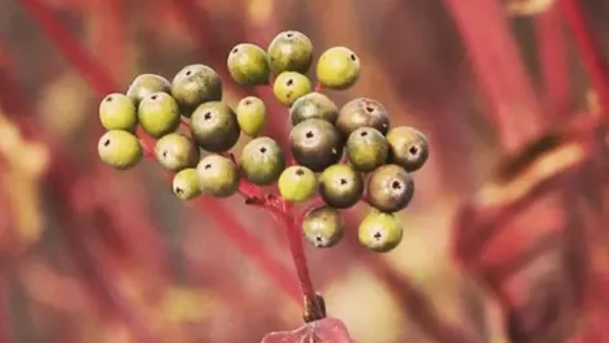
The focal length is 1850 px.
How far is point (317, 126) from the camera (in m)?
0.257
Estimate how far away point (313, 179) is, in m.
0.258
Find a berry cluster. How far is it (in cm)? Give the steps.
Position in the image: (316, 137)
Endpoints: (103, 99), (417, 168)
Size in pixels = sqrt((417 - 103)^2 + (168 - 99)^2) = 321 px
Physical size ≈ 4.6 cm
Depth = focal length * physical size / size in pixels = 1850 * 4.6 / 321 = 26.5 cm
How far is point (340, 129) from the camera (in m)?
0.262
